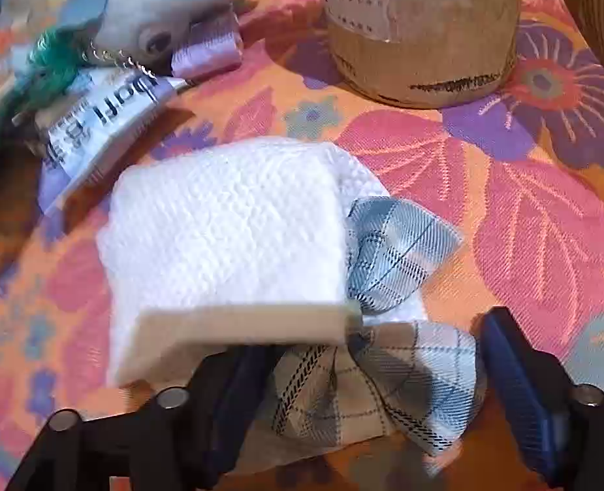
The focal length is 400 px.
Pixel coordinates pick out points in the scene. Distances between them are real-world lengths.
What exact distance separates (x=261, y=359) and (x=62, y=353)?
0.11 m

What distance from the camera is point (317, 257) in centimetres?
10.4

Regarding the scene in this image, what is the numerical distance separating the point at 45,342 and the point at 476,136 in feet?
0.70

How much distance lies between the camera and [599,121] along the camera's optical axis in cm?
13.8

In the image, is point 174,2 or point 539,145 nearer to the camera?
point 539,145

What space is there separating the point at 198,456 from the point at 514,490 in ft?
0.28

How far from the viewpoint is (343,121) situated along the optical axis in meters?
0.17

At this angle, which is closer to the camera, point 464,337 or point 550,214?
point 464,337

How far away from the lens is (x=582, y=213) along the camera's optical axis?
12.1 centimetres

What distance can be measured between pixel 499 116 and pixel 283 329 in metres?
0.13

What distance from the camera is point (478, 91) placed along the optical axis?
0.16 m

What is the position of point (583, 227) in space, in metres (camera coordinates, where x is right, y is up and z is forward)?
(0.100, 0.005, 0.119)

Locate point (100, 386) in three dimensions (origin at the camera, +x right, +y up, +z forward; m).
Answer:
(-0.082, -0.056, 0.140)

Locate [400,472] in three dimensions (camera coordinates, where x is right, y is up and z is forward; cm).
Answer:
(2.5, -6.6, 10.0)

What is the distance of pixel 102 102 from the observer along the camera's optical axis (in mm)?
173

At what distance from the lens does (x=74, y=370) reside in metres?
0.15

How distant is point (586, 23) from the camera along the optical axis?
0.11 meters

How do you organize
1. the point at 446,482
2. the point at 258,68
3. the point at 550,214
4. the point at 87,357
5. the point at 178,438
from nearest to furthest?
the point at 178,438 < the point at 446,482 < the point at 550,214 < the point at 87,357 < the point at 258,68

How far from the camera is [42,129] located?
0.567 ft

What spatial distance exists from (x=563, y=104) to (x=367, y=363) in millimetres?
146

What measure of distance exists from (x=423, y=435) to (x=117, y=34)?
22.5 centimetres

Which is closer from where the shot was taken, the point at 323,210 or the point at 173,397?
the point at 173,397

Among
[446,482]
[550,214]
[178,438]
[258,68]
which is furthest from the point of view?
[258,68]
